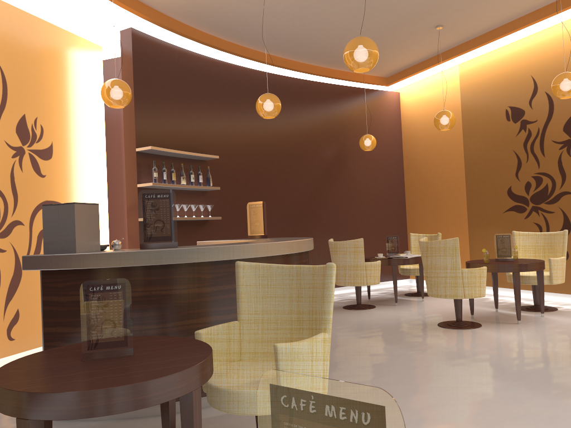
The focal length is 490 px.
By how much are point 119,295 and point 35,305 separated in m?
4.02

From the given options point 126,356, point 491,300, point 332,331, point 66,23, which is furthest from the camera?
point 491,300

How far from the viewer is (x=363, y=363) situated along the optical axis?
4.29m

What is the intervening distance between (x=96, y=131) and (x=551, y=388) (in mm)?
5837

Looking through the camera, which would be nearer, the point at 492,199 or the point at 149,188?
the point at 149,188

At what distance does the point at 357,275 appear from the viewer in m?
6.88

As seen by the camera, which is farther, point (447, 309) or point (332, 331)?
point (447, 309)

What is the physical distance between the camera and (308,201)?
8.57 meters

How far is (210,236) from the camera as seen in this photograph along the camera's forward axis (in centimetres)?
716

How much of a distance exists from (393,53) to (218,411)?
21.8 feet

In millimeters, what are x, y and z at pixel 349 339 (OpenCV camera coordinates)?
(677, 1322, 5198)

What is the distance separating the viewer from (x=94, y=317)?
212cm

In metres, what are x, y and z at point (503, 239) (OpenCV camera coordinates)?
(2.65, 0.32, 6.02)

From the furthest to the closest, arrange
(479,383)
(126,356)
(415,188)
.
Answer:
(415,188), (479,383), (126,356)

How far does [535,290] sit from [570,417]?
150 inches

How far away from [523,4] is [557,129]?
1767 mm

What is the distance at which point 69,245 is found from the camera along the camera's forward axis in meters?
3.31

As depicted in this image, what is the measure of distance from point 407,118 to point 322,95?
1908 mm

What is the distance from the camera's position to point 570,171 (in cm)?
680

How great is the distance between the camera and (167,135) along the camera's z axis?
6603 millimetres

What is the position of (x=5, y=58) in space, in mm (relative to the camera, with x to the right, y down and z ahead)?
(-3020, -1680, 5330)

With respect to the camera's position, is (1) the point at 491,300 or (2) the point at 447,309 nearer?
(2) the point at 447,309

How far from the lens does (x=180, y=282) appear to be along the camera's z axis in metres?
3.31
